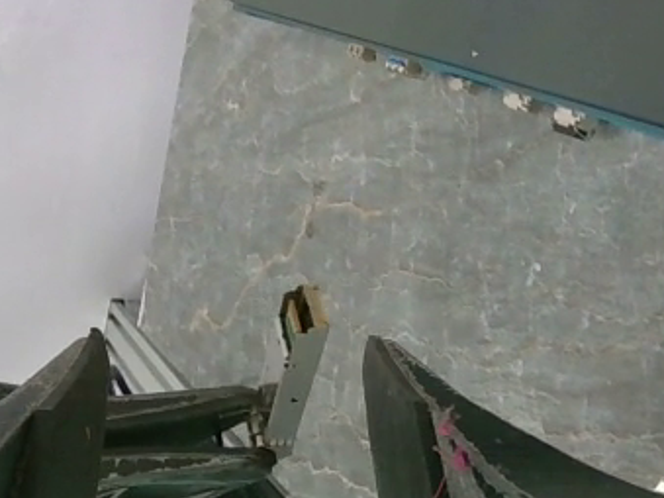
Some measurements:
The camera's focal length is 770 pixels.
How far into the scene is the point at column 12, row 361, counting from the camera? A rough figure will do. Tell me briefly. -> Roughly 0.77 m from the viewpoint.
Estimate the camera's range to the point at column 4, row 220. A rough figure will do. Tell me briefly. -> It's 0.73 m away.
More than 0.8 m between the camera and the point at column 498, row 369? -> No
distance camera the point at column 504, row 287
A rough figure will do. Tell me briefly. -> 0.34 m.
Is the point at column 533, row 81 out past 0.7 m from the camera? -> No
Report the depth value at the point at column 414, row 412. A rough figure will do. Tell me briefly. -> About 0.11 m from the camera.
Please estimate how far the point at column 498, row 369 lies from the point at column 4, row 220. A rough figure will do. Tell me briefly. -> 0.56 m or so.
